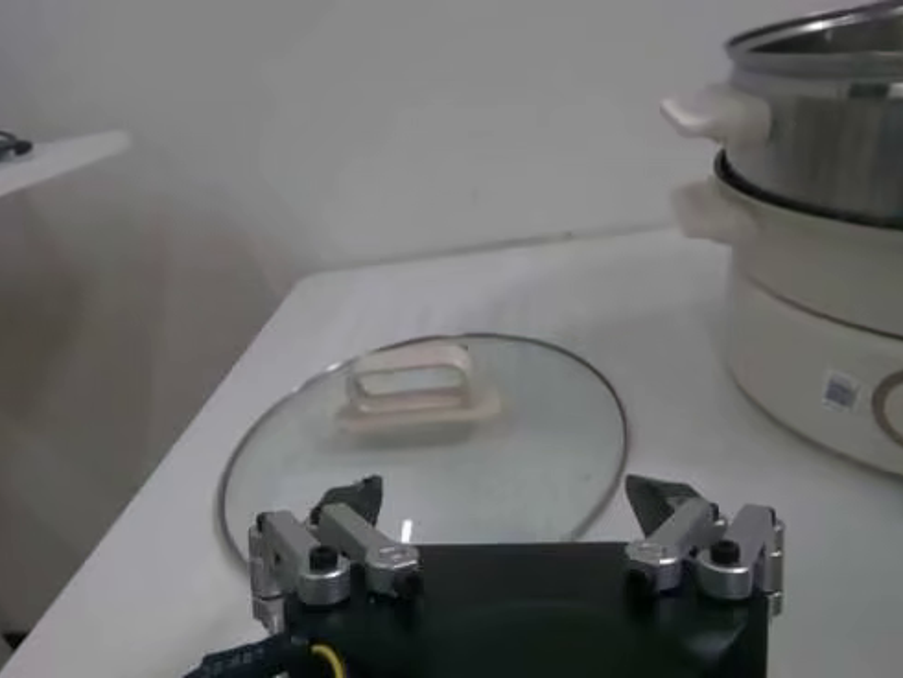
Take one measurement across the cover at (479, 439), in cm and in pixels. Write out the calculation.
Real size ≈ 29.0 cm
Endpoints: (230, 455), (628, 430)
Size in the image = √((628 - 230)² + (455 - 430)²) = 399 px
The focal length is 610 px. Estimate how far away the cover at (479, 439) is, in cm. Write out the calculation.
Depth = focal length · real size / size in the image = 610 · 29.0 / 399 = 44.3 cm
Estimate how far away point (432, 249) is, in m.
0.749
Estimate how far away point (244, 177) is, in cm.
71.9
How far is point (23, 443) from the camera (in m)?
0.948
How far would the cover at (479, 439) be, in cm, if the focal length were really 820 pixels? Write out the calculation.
Depth = focal length · real size / size in the image = 820 · 29.0 / 399 = 59.6 cm
